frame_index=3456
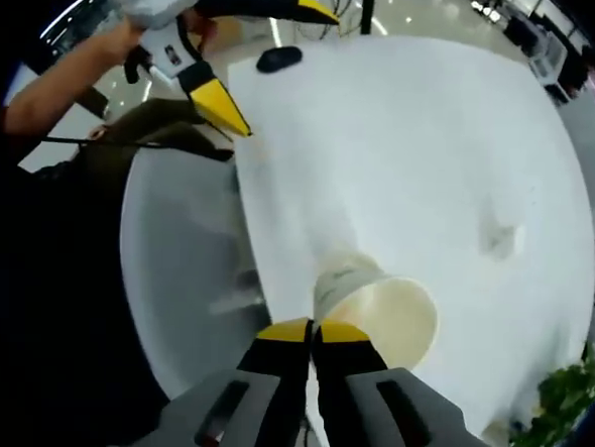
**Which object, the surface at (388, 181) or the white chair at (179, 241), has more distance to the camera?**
The surface at (388, 181)

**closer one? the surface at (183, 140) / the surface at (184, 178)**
The surface at (184, 178)

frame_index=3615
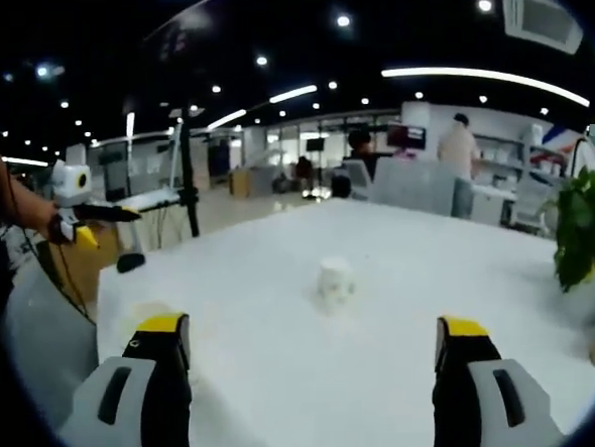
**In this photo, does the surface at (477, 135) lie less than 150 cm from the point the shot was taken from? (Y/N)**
N

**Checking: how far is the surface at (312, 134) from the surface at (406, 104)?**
286.1 cm

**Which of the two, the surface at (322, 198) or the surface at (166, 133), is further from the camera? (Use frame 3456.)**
The surface at (166, 133)

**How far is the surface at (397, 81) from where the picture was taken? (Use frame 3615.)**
340.2 cm

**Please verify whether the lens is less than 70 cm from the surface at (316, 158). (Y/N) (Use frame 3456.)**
Y

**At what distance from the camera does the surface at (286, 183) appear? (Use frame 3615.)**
576.8 cm

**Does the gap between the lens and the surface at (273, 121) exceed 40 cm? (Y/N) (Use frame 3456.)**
N

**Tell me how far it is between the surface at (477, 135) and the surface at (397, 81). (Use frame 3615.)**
210.3 cm

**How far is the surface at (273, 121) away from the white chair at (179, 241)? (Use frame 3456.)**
24.5 cm

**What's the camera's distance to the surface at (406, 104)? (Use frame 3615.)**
405.1 cm

